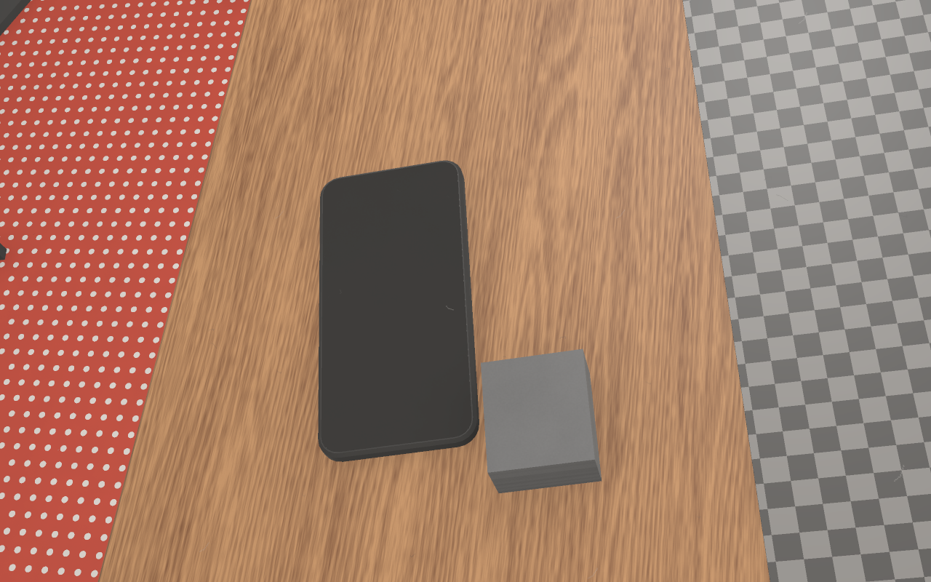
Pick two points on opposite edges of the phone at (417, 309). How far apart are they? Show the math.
Real span ≈ 7.1 cm
Edge pixels: (319, 315), (471, 306)
Apparent span = √((471 - 319)² + (315 - 306)²) = 152 px
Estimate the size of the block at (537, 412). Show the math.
Real span ≈ 5.5 cm
Edge pixels: (531, 356), (545, 487)
Apparent span = √((545 - 531)² + (487 - 356)²) = 132 px
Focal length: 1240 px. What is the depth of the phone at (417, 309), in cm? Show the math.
Depth = focal length × real span / apparent span = 1240 × 7.1 / 152 = 57.9 cm
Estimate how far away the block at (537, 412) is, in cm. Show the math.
Depth = focal length × real span / apparent span = 1240 × 5.5 / 132 = 51.7 cm
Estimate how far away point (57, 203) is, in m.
1.462
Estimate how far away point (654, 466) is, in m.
0.511
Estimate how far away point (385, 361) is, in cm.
55.1
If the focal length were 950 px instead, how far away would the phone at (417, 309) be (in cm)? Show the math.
Depth = focal length × real span / apparent span = 950 × 7.1 / 152 = 44.4 cm
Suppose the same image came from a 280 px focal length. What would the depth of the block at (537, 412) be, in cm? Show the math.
Depth = focal length × real span / apparent span = 280 × 5.5 / 132 = 11.7 cm
